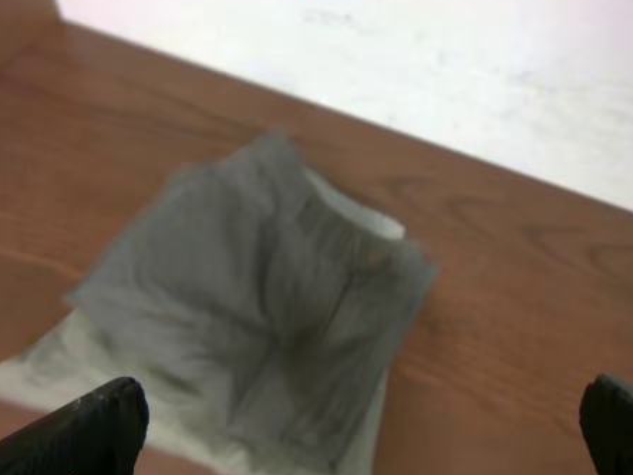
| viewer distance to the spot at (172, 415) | 40.3 cm |
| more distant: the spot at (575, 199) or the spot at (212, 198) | the spot at (575, 199) |
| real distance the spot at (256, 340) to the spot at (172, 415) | 9.3 cm |
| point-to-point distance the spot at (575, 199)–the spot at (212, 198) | 51.2 cm |
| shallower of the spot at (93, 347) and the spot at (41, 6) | the spot at (93, 347) |
